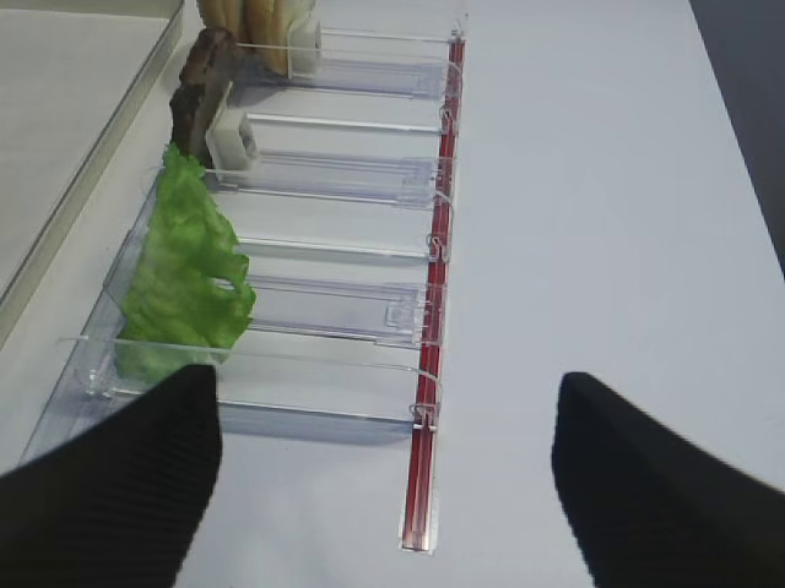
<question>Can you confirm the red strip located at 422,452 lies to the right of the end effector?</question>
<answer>Yes.</answer>
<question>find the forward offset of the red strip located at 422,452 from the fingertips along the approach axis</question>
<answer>13.4 cm.</answer>
